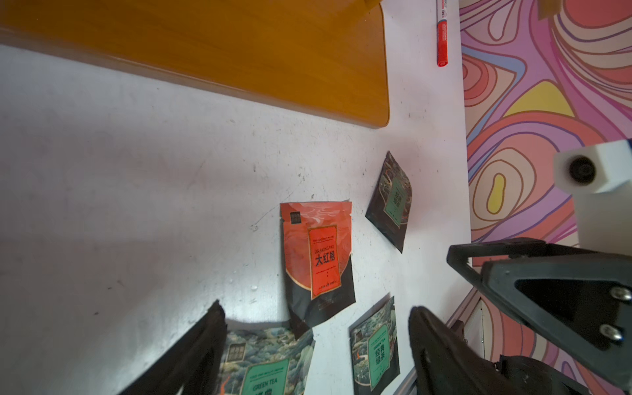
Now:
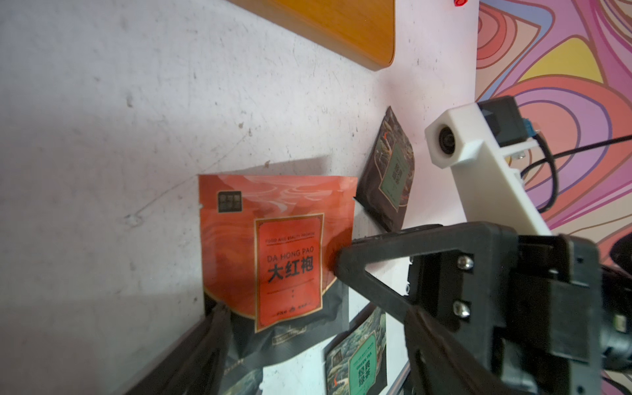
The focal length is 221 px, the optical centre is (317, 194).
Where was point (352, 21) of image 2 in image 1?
[359, 105]
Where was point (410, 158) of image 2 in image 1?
[408, 187]
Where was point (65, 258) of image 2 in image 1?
[230, 245]
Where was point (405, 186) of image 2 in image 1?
[405, 209]
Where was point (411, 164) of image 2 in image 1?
[408, 191]
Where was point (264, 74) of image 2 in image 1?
[311, 145]
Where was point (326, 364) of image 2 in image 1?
[351, 339]
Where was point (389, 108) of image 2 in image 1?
[388, 152]
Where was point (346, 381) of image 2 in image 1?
[366, 357]
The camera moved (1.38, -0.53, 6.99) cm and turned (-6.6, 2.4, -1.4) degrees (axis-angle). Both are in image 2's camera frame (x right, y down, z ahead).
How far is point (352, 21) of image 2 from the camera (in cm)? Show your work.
In image 1: (359, 105)
Lens distortion: small, but non-square pixels can throw off triangulation
Estimated depth ≈ 13.3 cm
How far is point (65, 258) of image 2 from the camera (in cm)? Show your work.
In image 1: (230, 245)
Lens distortion: small
Without the rotation = (230, 245) rotated by (6.6, -2.4, 1.4) degrees = (220, 217)
Disparity in x = 220 − 65 = 155 px
Pixels from centre = 220 − 317 = -97 px
Depth = (focal length × move right − pixels from centre × move ahead) ÷ disparity = (221 × 1.38 − (-97) × 6.99) ÷ 155 = (304.98 − (-678.03)) ÷ 155 = 983.01 ÷ 155 = 6.3 cm
